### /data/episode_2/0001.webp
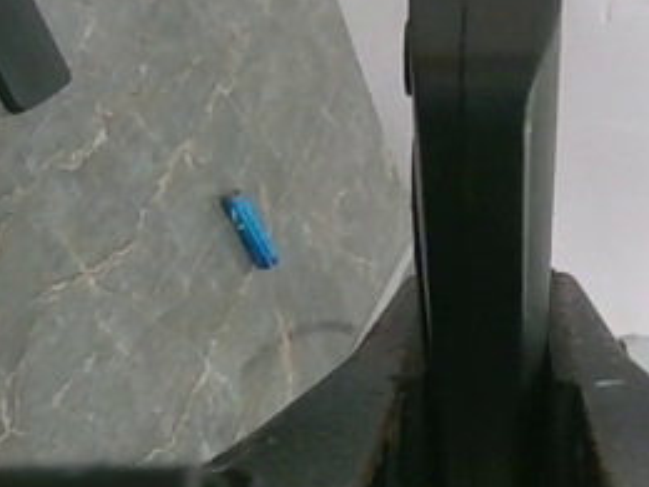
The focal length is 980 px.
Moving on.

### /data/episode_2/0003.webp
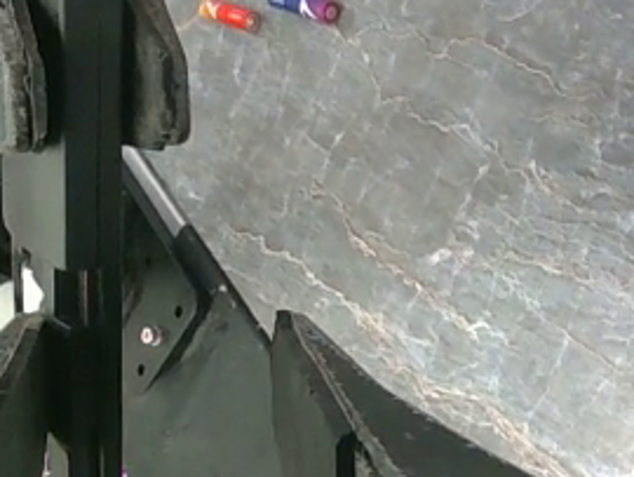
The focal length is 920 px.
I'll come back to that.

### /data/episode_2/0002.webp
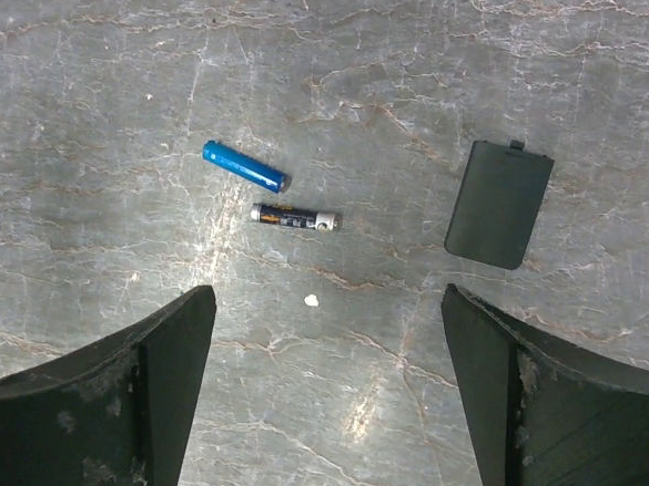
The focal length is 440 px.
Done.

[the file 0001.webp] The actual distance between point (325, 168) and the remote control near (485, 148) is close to 54.4 cm.
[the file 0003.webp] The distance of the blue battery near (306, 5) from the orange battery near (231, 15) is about 5.8 cm.
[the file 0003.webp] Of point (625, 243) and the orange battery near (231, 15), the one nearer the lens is point (625, 243).
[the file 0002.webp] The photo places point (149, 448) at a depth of 9.8 cm.
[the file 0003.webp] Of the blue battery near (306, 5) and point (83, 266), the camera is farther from the blue battery near (306, 5).
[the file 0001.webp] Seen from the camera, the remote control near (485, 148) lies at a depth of 8.1 cm.
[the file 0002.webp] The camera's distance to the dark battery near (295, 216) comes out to 21.4 cm.
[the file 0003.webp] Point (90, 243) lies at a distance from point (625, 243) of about 22.7 cm.
